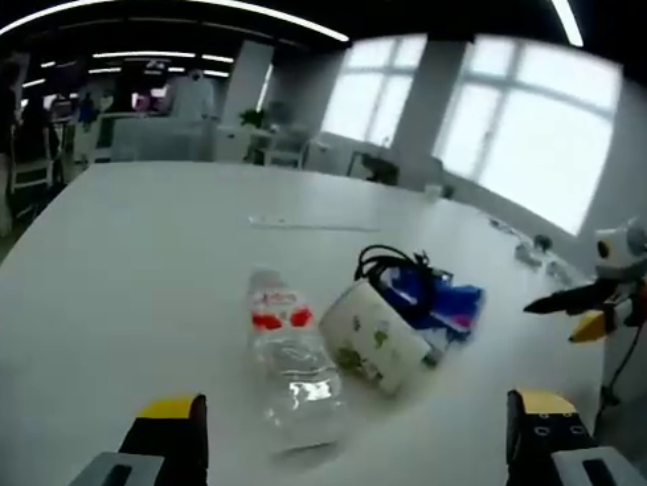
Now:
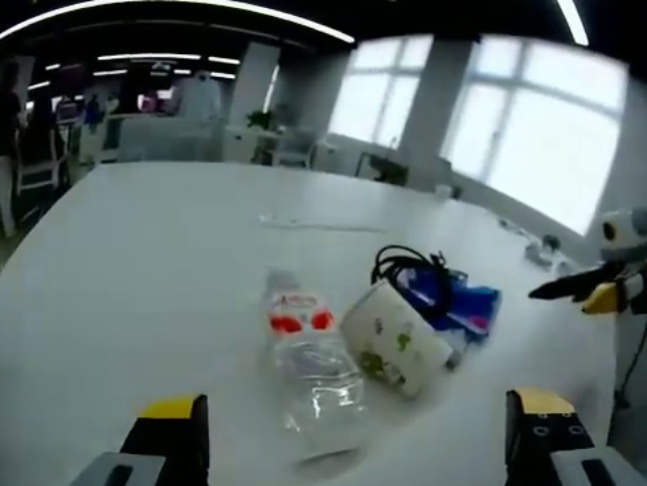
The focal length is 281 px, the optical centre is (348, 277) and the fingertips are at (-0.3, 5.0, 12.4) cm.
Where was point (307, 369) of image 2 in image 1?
[285, 365]
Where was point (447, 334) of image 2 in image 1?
[428, 332]
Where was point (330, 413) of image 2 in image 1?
[307, 407]
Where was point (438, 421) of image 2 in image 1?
[420, 418]
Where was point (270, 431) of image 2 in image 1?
[252, 424]
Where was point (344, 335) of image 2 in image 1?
[323, 332]
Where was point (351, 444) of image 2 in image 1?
[329, 437]
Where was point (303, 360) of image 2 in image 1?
[282, 356]
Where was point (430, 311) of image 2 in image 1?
[412, 310]
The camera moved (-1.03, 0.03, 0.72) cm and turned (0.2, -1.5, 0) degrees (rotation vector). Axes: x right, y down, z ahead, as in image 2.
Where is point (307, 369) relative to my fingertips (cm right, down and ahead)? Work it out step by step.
Same point in image 1: (285, 365)
Lens distortion: too large to triangulate
Estimated depth ≈ 15.6 cm
Right of the camera ≈ -2.4 cm
Down from the camera ≈ 5.4 cm
Offset = (right, down, depth) - fingertips = (-2.4, 5.4, 15.6) - (-0.3, 5.0, 12.4) = (-2.1, 0.4, 3.2) cm
Between the fingers? no
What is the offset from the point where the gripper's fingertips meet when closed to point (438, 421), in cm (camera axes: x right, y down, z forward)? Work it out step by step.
Same point in image 1: (420, 418)
Lens distortion: too large to triangulate
Estimated depth ≈ 20.2 cm
Right of the camera ≈ 7.4 cm
Down from the camera ≈ 11.9 cm
Offset = (right, down, depth) - fingertips = (7.4, 11.9, 20.2) - (-0.3, 5.0, 12.4) = (7.7, 6.9, 7.8) cm
Between the fingers? no
